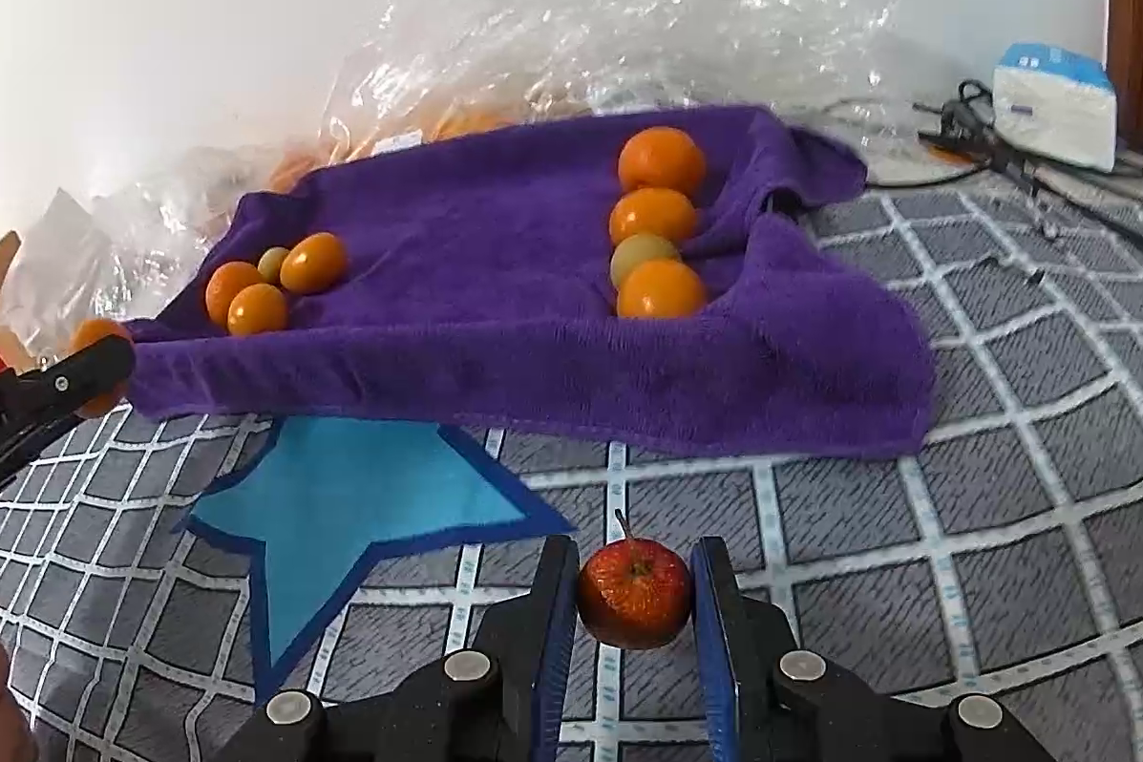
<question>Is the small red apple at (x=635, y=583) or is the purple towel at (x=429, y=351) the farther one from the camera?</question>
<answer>the purple towel</answer>
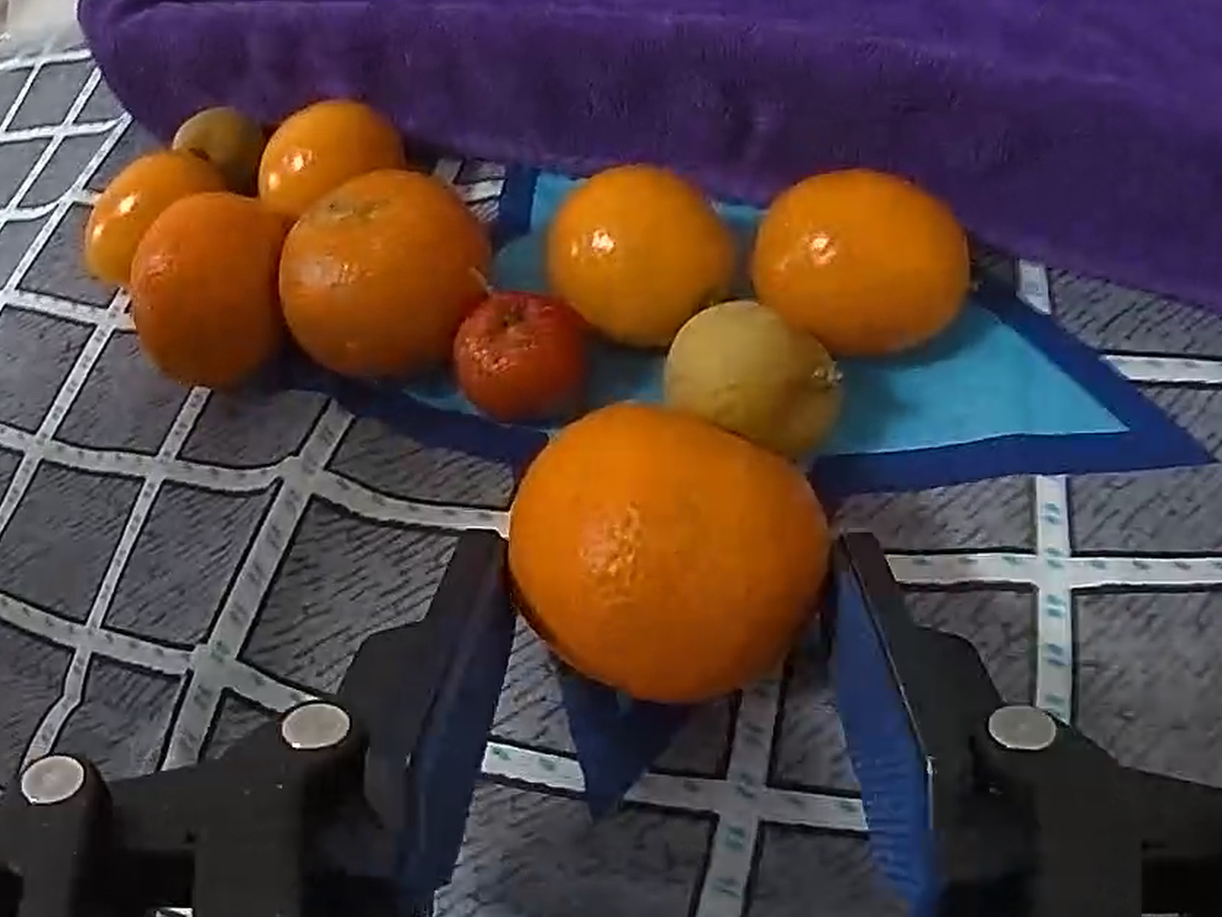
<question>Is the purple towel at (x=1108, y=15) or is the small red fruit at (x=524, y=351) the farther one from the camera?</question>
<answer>the purple towel</answer>
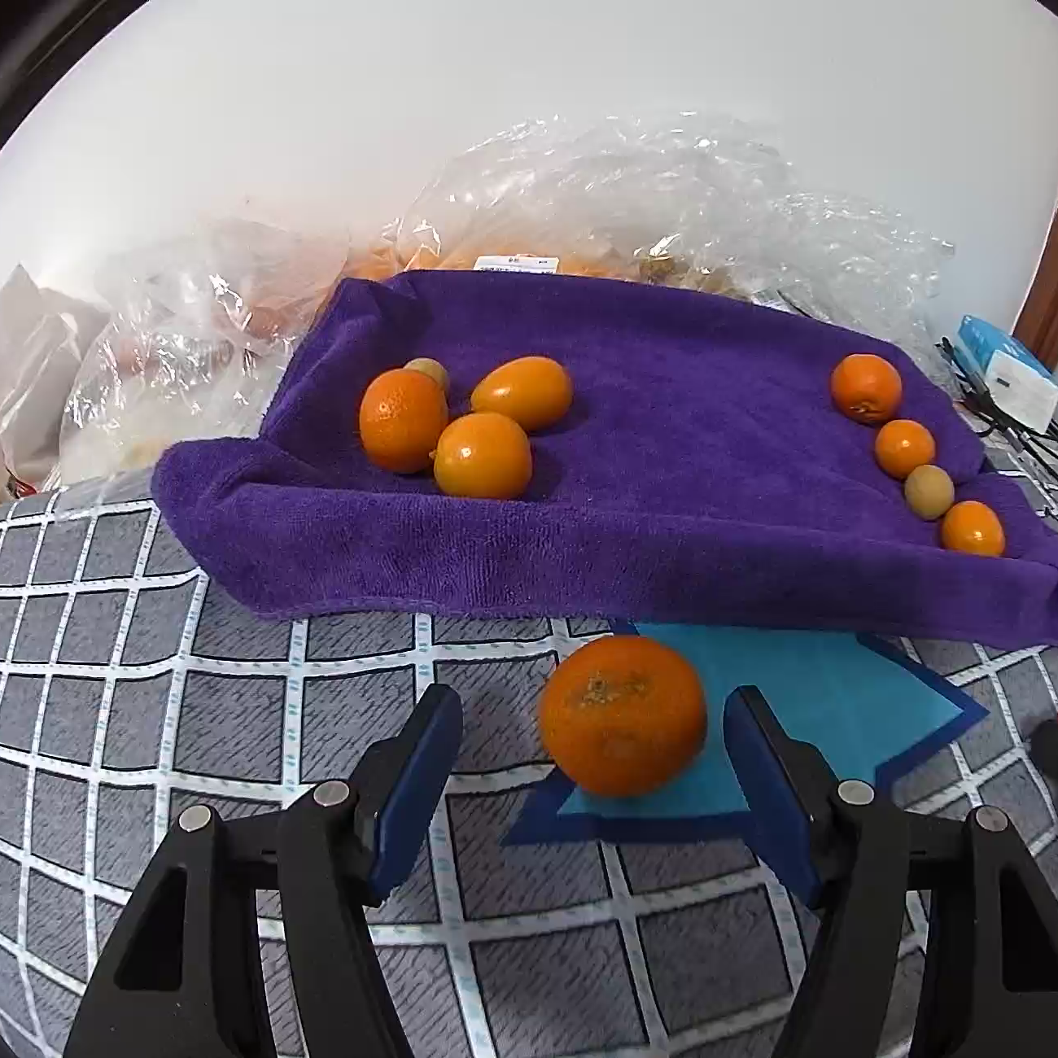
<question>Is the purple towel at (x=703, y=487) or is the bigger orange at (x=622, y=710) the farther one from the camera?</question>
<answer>the purple towel</answer>
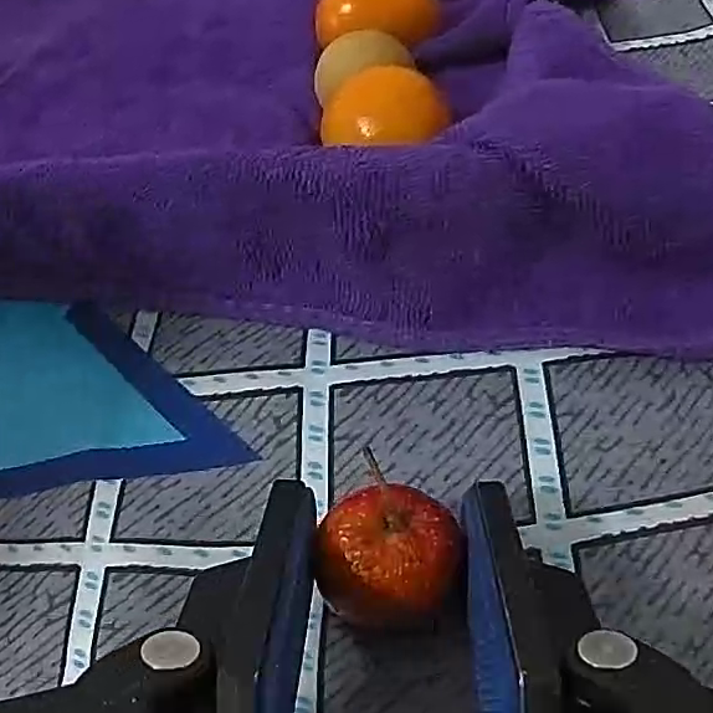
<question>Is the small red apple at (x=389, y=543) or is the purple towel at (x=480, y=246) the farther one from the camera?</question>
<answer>the purple towel</answer>
